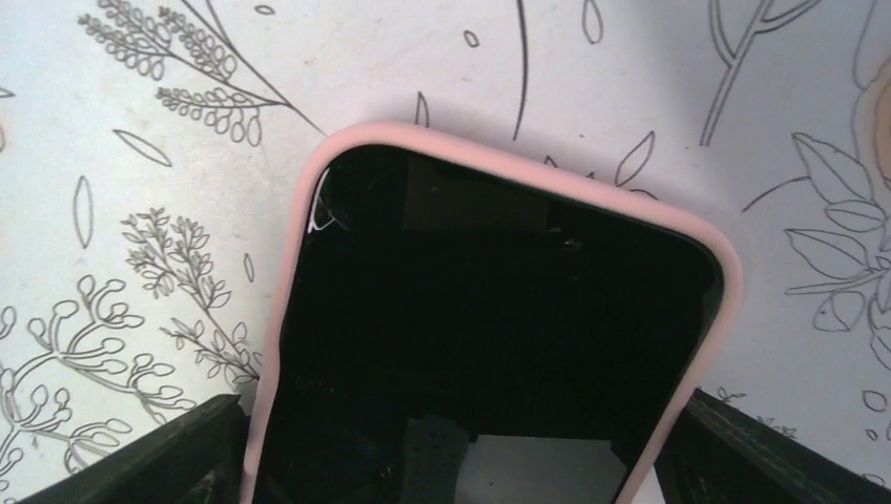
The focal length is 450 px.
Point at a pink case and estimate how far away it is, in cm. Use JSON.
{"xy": [410, 137], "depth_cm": 7.5}
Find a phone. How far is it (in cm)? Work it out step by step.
Position in the image: (505, 303)
Edge pixels: (273, 302), (693, 387)
Size in the image = sqrt((693 - 273)**2 + (387 - 302)**2) = 429 px
True size ~ 8.1 cm
Depth = focal length * true size / size in the image = 450 * 8.1 / 429 = 8.5 cm
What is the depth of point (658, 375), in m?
0.084
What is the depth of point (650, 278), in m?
0.080
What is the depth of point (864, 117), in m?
0.076
